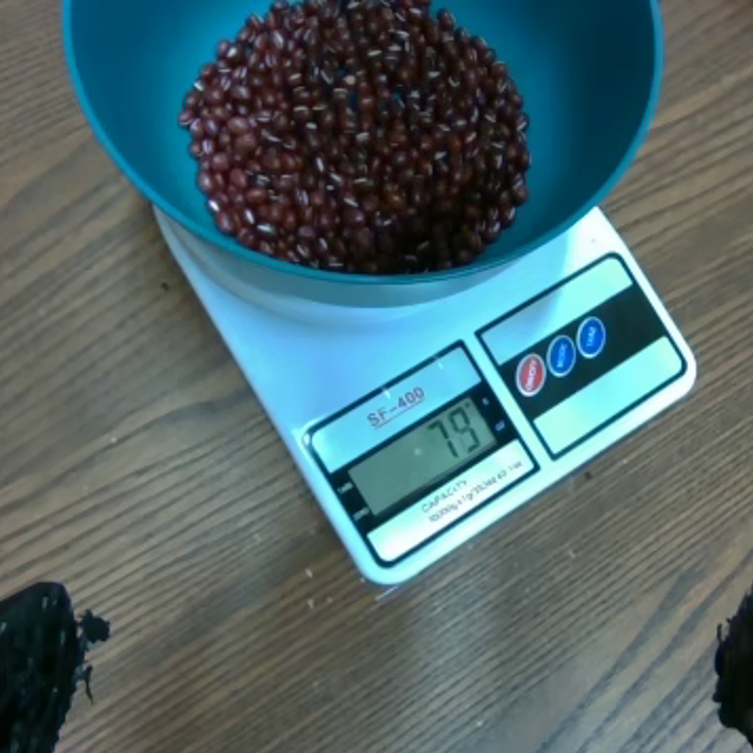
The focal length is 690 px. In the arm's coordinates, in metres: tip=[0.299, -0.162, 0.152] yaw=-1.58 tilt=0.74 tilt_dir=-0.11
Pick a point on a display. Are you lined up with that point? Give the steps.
Display: pixel (448, 441)
Spot straight below the gripper: (372, 597)
Error right in the picture ≈ 0.025 m
Error up in the picture ≈ 0.054 m
Picture right, in the arm's axes = (cos(yaw), sin(yaw)) = (cos(-1.58), sin(-1.58)) = (-0.009, -1.000)
Picture up, in the arm's axes = (-sin(yaw), cos(yaw)) = (1.000, -0.009)
Move = error right × picture right + error up × picture up = 0.025 × (-0.009, -1.000) + 0.054 × (1.000, -0.009) = (0.054, -0.025) m
Goal = tip + move = (0.299, -0.162) + (0.054, -0.025) = (0.353, -0.187) m
Length of the move = √(0.054² + (-0.025)²) = 0.060 m
Lined up (within 0.02 m)? 0.060 ≥ 0.02, so no
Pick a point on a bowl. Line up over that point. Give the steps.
Bowl: pixel (578, 45)
Spot straight below the gripper: (372, 597)
Error right in the picture ≈ 0.062 m
Error up in the picture ≈ 0.179 m
Picture right, in the arm's axes = (cos(yaw), sin(yaw)) = (cos(-1.58), sin(-1.58)) = (-0.009, -1.000)
Picture up, in the arm's axes = (-sin(yaw), cos(yaw)) = (1.000, -0.009)
Move = error right × picture right + error up × picture up = 0.062 × (-0.009, -1.000) + 0.179 × (1.000, -0.009) = (0.178, -0.064) m
Goal = tip + move = (0.299, -0.162) + (0.178, -0.064) = (0.477, -0.226) m
Length of the move = √(0.178² + (-0.064)²) = 0.189 m
Already lined up (within 0.02 m)? 0.189 ≥ 0.02, so no
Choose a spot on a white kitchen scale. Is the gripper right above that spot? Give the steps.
White kitchen scale: pixel (448, 399)
Spot straight below the gripper: (372, 597)
Error right in the picture ≈ 0.024 m
Error up in the picture ≈ 0.069 m
Picture right, in the arm's axes = (cos(yaw), sin(yaw)) = (cos(-1.58), sin(-1.58)) = (-0.009, -1.000)
Picture up, in the arm's axes = (-sin(yaw), cos(yaw)) = (1.000, -0.009)
Move = error right × picture right + error up × picture up = 0.024 × (-0.009, -1.000) + 0.069 × (1.000, -0.009) = (0.069, -0.025) m
Goal = tip + move = (0.299, -0.162) + (0.069, -0.025) = (0.368, -0.187) m
Length of the move = √(0.069² + (-0.025)²) = 0.073 m
Lined up (within 0.02 m)? 0.073 ≥ 0.02, so no
